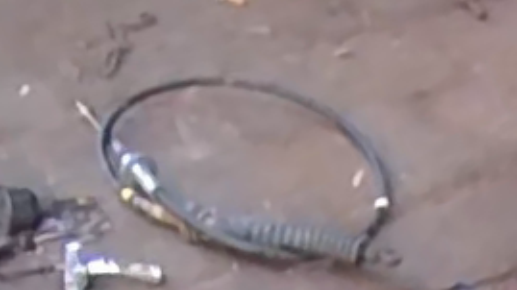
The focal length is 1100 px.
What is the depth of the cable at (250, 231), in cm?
81.9
